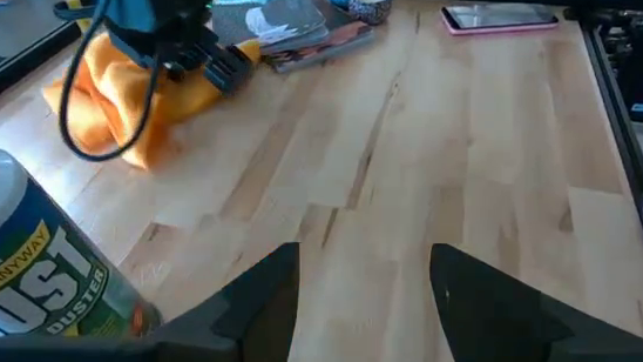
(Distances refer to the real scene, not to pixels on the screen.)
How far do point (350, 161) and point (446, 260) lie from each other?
298mm

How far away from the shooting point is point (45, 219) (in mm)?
172

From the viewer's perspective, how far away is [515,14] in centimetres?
58.4

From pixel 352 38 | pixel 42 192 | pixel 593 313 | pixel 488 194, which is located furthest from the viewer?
pixel 352 38

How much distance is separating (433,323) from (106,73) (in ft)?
1.286

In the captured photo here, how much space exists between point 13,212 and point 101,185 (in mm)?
250

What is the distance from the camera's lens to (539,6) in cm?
60.1

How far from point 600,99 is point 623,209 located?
0.171m

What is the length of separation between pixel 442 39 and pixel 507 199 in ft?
0.979

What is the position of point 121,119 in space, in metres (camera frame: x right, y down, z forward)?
(-0.212, -0.065, 0.406)

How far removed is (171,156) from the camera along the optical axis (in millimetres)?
408

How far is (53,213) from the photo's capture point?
0.180 metres

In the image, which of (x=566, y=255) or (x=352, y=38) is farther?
(x=352, y=38)

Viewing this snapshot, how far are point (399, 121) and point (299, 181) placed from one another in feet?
0.453

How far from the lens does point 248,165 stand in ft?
1.288

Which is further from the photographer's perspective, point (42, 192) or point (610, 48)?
point (610, 48)

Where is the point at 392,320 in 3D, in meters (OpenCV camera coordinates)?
(0.053, 0.103, 0.277)

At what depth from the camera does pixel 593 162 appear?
1.212 feet

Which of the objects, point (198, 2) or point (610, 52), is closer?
point (198, 2)

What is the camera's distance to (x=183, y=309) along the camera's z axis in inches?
11.45

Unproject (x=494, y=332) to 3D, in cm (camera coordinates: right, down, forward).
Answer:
(3.3, 2.9, 7.1)

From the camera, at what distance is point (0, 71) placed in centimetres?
52.2

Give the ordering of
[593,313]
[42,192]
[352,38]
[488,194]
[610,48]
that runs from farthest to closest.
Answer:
1. [610,48]
2. [352,38]
3. [488,194]
4. [593,313]
5. [42,192]
